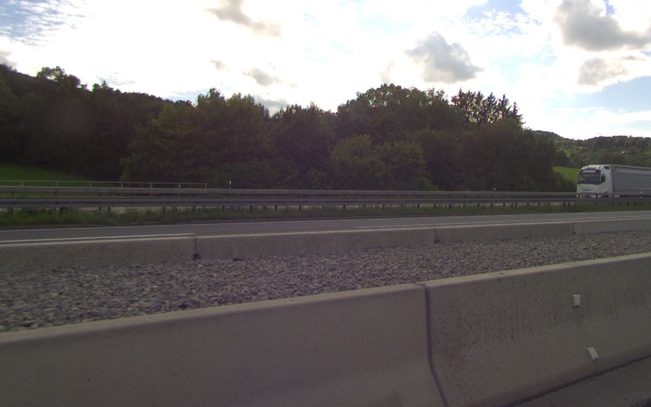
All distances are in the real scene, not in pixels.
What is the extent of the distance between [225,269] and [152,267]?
0.67 metres

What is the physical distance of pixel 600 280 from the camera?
4.32 m

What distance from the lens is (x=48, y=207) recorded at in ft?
19.9

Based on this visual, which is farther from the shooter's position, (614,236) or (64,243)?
(614,236)

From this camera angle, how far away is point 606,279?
172 inches

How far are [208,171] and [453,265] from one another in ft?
118

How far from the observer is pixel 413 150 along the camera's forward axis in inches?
2048

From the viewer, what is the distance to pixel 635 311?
4.65m

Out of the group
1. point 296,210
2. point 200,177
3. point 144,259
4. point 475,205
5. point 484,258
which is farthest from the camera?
point 200,177

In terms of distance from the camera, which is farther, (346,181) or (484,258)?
(346,181)

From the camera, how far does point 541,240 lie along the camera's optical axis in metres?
7.13

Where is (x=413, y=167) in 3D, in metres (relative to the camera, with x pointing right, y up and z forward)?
(9.73, 3.87, 50.43)

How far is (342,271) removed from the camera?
4349 mm

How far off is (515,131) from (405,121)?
20844 millimetres

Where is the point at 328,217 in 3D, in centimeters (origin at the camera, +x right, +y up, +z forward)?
(12, -60, 2079)

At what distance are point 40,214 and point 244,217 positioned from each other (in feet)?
45.8

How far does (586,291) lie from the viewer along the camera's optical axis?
13.7ft

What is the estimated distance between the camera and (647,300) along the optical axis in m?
4.83

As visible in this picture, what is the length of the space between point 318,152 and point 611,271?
39.9m

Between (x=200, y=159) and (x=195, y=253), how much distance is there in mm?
37980

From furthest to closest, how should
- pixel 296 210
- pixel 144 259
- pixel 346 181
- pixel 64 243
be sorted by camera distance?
1. pixel 346 181
2. pixel 296 210
3. pixel 144 259
4. pixel 64 243

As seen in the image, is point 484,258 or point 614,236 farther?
point 614,236

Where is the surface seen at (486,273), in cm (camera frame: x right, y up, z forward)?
(157, -66, 452)
